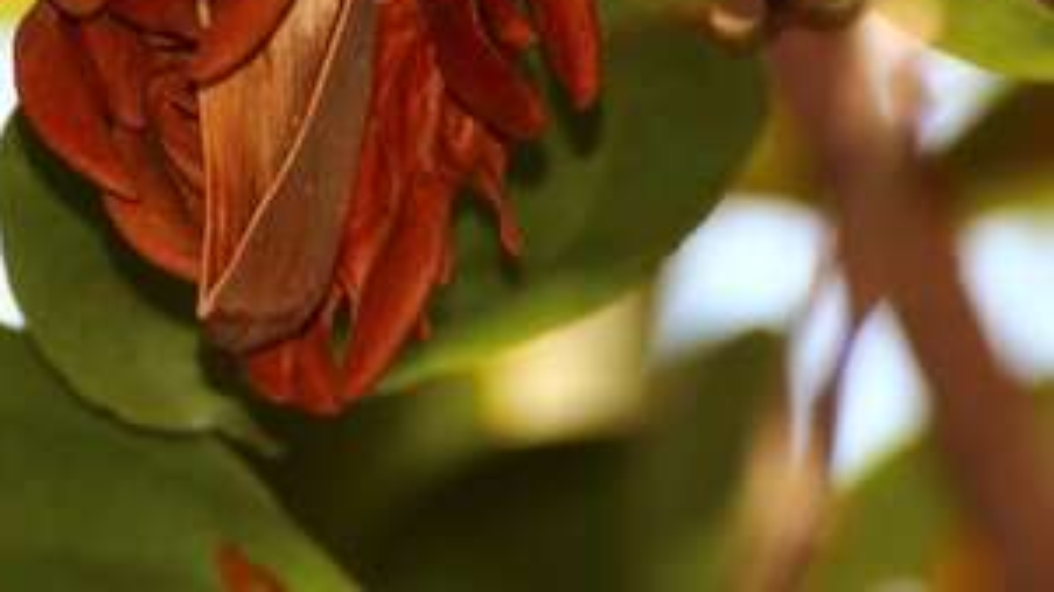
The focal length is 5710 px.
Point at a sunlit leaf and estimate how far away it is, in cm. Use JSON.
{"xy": [488, 303], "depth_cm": 62.6}
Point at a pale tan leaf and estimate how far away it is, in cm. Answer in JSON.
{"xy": [288, 99], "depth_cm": 50.6}
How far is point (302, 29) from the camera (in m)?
0.50
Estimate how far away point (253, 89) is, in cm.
50.6
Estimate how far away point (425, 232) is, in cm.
54.0
